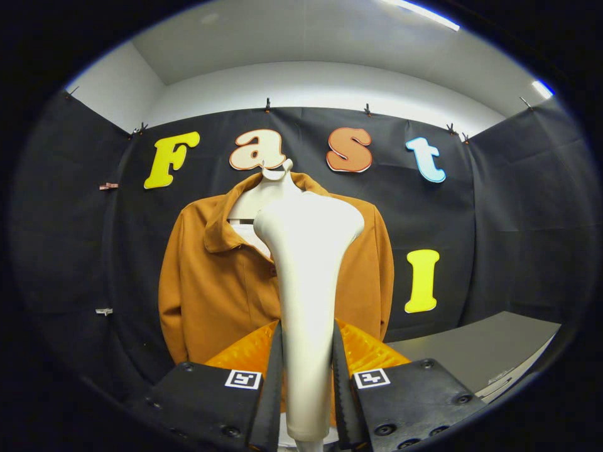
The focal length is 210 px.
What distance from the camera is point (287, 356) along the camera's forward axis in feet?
0.337

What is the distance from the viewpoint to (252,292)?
312mm

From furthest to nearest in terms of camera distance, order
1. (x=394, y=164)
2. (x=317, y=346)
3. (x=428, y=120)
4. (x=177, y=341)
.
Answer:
(x=428, y=120), (x=394, y=164), (x=177, y=341), (x=317, y=346)

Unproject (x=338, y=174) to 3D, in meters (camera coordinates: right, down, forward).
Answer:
(0.155, -0.248, 0.832)

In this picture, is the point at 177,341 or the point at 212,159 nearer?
the point at 177,341

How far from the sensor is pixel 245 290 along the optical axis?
1.031ft

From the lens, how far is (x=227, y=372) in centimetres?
6.0

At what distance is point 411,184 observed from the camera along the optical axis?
83.4 centimetres

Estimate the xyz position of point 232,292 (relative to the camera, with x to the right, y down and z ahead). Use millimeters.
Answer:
(-116, 126, 313)

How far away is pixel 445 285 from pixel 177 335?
103.4 cm

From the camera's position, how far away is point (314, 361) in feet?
0.321

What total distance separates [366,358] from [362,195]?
80.8 cm

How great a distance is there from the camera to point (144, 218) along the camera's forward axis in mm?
722

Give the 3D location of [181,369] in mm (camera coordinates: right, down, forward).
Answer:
(-52, 69, 54)

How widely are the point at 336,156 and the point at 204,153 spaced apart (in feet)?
1.911

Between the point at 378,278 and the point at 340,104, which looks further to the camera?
the point at 340,104

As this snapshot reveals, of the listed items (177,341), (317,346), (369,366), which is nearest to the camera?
(369,366)

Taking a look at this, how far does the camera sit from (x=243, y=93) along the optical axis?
2.980 ft

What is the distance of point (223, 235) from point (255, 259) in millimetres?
66

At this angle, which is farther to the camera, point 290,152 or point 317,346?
point 290,152

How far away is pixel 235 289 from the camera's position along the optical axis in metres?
0.315

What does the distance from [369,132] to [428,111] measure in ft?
2.068

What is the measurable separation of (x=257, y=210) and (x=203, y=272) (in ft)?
0.515
